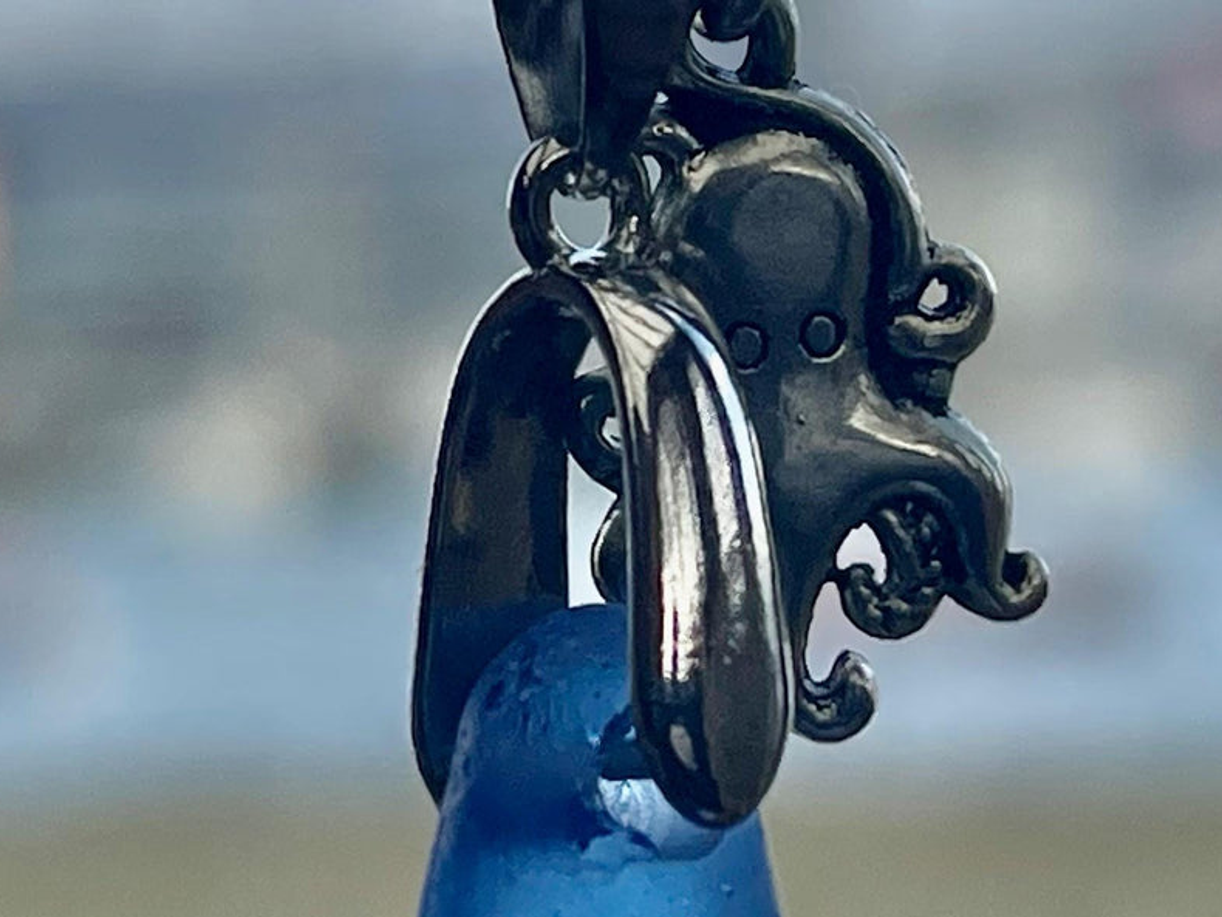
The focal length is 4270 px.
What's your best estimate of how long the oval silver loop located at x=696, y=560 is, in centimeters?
1.2 cm
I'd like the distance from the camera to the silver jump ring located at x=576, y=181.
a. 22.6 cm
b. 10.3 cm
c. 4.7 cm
b
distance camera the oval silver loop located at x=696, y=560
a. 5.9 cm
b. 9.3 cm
b
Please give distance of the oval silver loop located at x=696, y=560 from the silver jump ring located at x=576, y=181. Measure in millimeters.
14 mm
